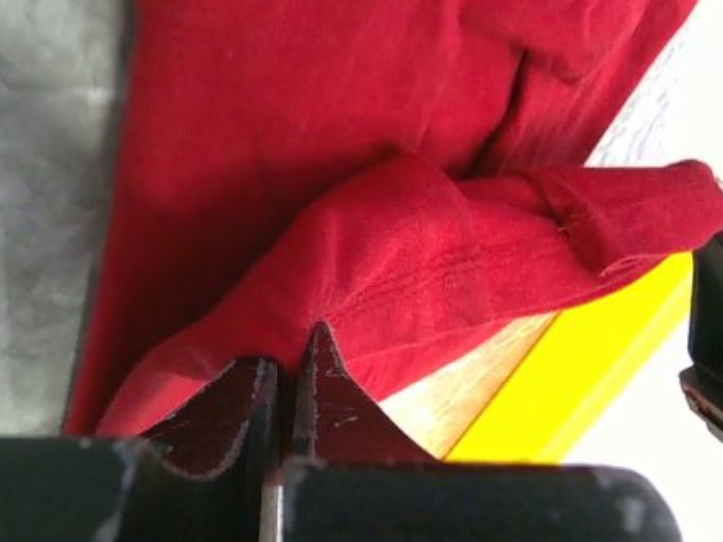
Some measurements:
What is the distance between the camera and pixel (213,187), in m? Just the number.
0.166
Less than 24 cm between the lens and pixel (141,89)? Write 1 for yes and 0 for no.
1
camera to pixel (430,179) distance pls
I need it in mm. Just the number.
194
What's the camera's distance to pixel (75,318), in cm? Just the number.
16.8
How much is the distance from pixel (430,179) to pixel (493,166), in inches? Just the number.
3.1
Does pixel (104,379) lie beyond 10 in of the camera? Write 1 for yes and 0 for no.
0
